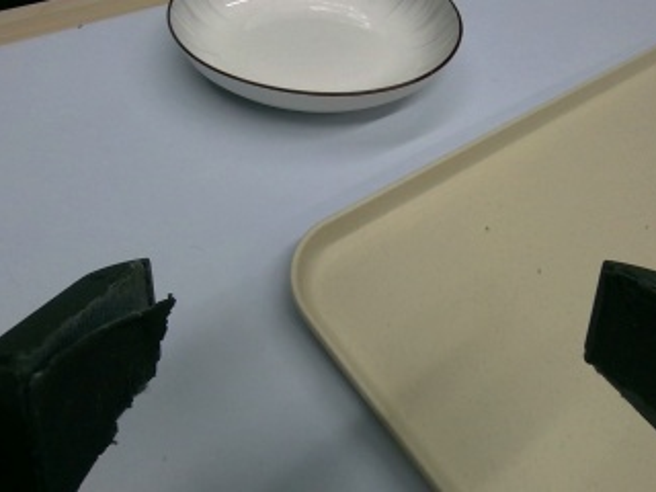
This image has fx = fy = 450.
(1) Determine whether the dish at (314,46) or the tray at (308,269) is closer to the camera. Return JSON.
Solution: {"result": "tray"}
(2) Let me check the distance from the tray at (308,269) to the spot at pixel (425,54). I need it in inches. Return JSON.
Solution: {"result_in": 7.1}
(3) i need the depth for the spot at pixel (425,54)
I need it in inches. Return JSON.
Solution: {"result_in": 11.4}
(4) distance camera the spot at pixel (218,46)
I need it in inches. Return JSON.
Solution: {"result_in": 11.5}
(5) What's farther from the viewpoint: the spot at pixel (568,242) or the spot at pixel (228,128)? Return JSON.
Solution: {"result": "spot at pixel (228,128)"}
